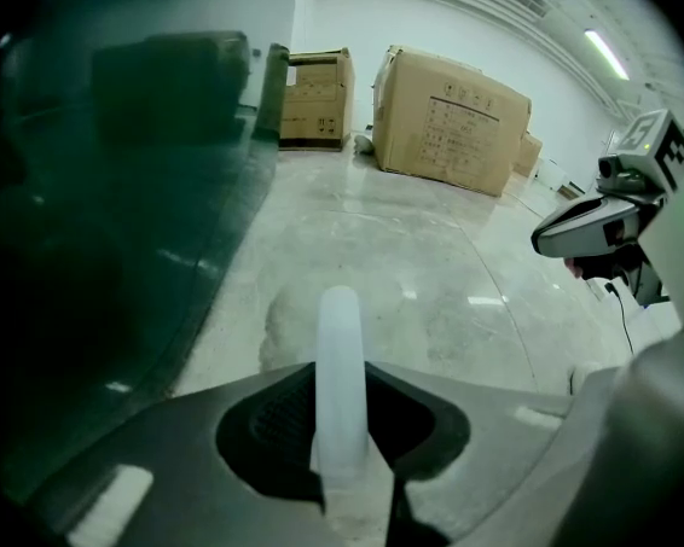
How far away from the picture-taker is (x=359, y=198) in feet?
1.479

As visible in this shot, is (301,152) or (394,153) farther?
(301,152)

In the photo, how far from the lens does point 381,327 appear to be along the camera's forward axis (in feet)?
0.676

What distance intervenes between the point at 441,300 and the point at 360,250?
0.146 meters

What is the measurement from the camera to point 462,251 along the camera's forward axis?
1.061ft

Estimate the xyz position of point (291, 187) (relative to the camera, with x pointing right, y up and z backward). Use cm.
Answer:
(-14.1, 24.4, -48.2)

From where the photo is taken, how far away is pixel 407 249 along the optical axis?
31.4cm

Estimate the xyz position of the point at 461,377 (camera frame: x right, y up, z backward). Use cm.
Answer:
(13.0, -11.3, -16.4)

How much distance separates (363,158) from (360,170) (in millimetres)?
229

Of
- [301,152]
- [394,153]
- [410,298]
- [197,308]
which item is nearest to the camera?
[197,308]

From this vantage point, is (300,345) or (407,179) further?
(407,179)

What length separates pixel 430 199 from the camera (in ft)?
1.615

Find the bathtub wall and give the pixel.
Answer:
[106,202]

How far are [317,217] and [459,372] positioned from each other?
35.1cm

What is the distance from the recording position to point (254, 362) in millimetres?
167

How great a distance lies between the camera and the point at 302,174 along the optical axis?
1.877ft

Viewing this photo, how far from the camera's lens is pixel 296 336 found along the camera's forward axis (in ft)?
0.631

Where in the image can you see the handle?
[338, 336]

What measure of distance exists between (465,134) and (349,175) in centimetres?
45.3
